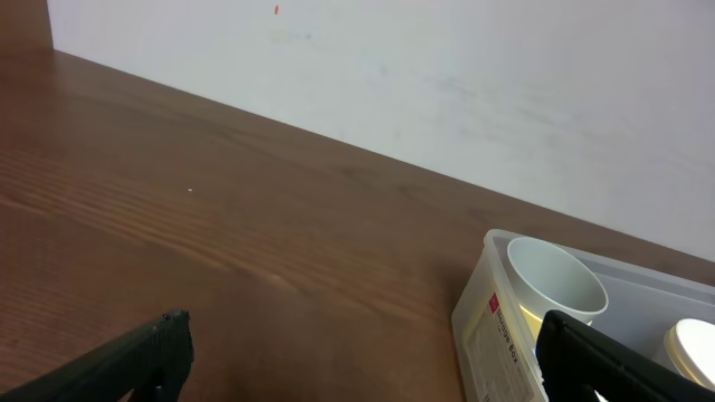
Measured from the fingertips, the container located at (472, 310) is 9.1 inches away.
